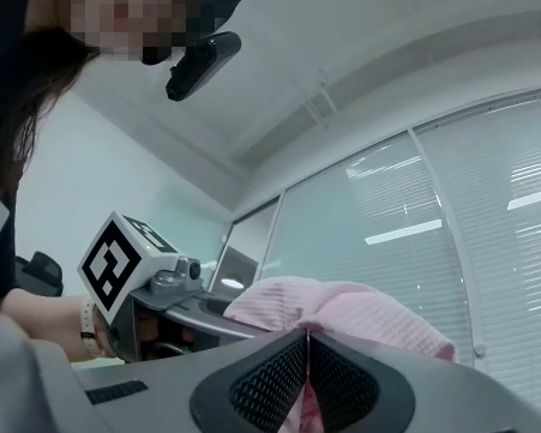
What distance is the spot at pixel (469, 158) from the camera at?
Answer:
About 49 centimeters
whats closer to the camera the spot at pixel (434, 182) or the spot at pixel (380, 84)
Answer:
The spot at pixel (434, 182)
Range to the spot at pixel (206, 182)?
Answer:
About 222 centimeters
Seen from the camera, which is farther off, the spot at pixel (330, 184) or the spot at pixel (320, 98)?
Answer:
The spot at pixel (320, 98)
